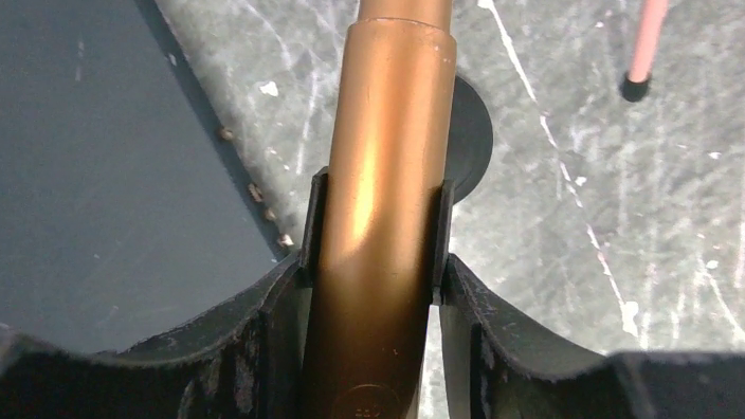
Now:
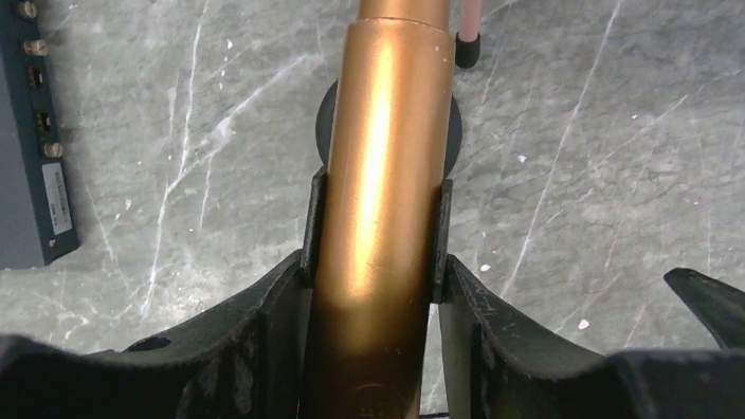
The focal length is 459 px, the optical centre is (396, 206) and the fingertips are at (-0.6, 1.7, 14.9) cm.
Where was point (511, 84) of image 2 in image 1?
[681, 94]
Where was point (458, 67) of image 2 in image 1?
[628, 101]
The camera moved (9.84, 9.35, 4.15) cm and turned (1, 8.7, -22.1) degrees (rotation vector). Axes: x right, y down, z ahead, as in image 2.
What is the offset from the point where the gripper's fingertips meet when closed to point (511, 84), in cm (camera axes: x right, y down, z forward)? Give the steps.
Match in image 1: (681, 94)
Lens distortion: small
Without the rotation = (681, 94) rotated by (-1, -8.7, 22.1) degrees = (610, 204)
Shift in y = 204 - 84 = 120 px
Pixels from centre = 204 - 206 = -2 px
Depth = (focal length * move down - pixels from centre * move ahead) / shift = (459 * 9.35 - (-2) * 4.15) / 120 = (4291.65 - (-8.3)) / 120 = 4299.95 / 120 = 35.8 cm
Right of the camera = (x - centre x) * depth / focal length = (511 - 396) * 35.8 / 459 = 9.0 cm
Down from the camera = (y - centre y) * depth / focal length = (84 - 206) * 35.8 / 459 = -9.5 cm
From the fingertips = (right, down, depth) - fingertips = (9.0, -9.5, 35.8) - (-0.6, 1.7, 14.9) = (9.6, -11.2, 20.9) cm
Between the fingers? no
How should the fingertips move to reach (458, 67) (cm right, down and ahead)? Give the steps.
Match in image 1: (628, 101)
Lens distortion: small
Without the rotation = (628, 101) rotated by (-1, -8.7, 22.1) degrees = (566, 192)
Shift in y = 192 - 67 = 125 px
Pixels from centre = 192 - 206 = -14 px
Depth = (focal length * move down - pixels from centre * move ahead) / shift = (459 * 9.35 - (-14) * 4.15) / 125 = (4291.65 - (-58.1)) / 125 = 4349.75 / 125 = 34.8 cm
Right of the camera = (x - centre x) * depth / focal length = (458 - 396) * 34.8 / 459 = 4.7 cm
Down from the camera = (y - centre y) * depth / focal length = (67 - 206) * 34.8 / 459 = -10.5 cm
From the fingertips = (right, down, depth) - fingertips = (4.7, -10.5, 34.8) - (-0.6, 1.7, 14.9) = (5.3, -12.2, 19.9) cm
Between the fingers? no
